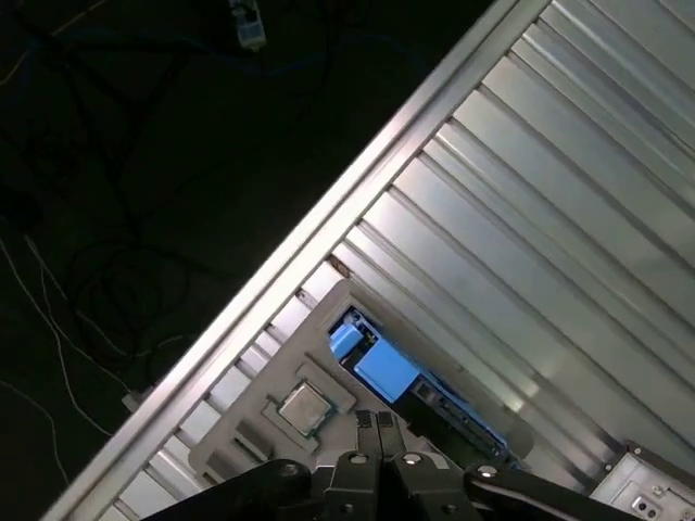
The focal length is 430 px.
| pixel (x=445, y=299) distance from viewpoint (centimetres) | 37.2 |
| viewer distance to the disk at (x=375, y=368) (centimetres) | 21.0 |
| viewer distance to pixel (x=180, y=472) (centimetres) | 36.6 |
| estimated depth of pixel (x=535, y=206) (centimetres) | 37.3 |
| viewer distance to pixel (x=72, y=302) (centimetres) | 120.0 |
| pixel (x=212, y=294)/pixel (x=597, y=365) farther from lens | pixel (x=212, y=294) |
